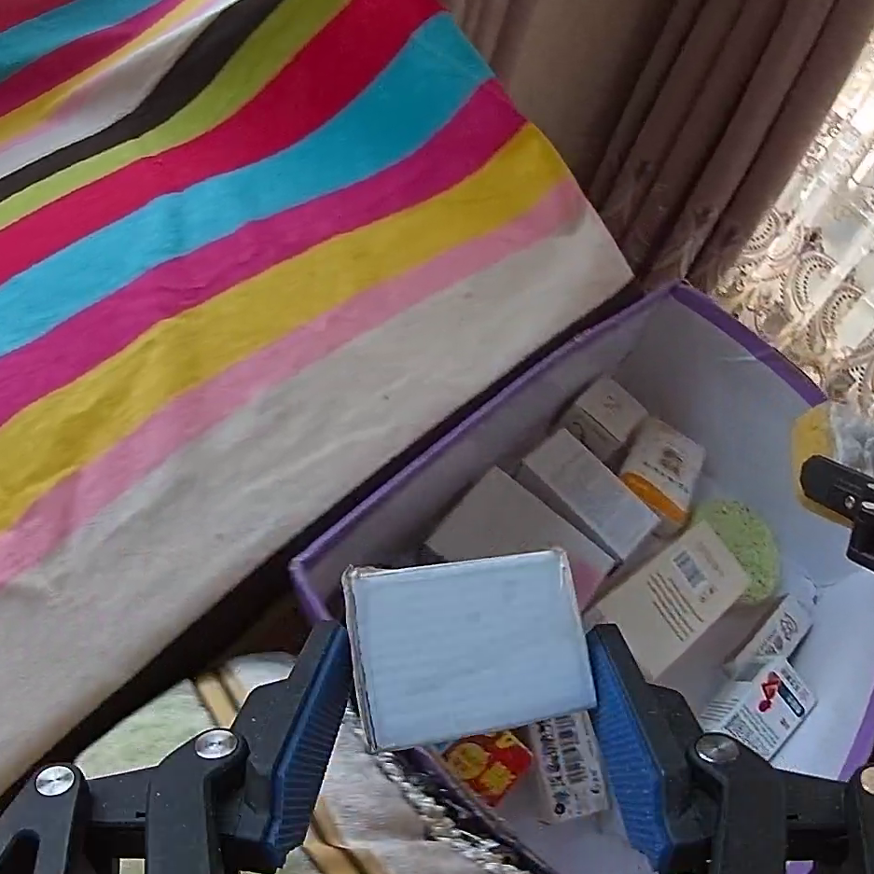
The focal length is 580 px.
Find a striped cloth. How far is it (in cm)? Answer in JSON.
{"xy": [129, 254], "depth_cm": 25.6}
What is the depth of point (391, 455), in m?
0.229
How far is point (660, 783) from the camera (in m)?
0.069
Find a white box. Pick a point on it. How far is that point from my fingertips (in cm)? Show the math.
Where the fingertips would meet: at (463, 634), depth ≈ 13.1 cm
White box: at (559, 468), depth ≈ 33.3 cm
Ahead = object depth - fingertip depth = 33.3 - 13.1 = 20.2 cm
Right of the fingertips ≈ 5.5 cm
Down from the fingertips ≈ -4.4 cm
Total distance = √(ahead² + right² + down²) = √(20.2² + 5.5² + (-4.4)²) = 21.4 cm
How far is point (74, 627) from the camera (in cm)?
16.4
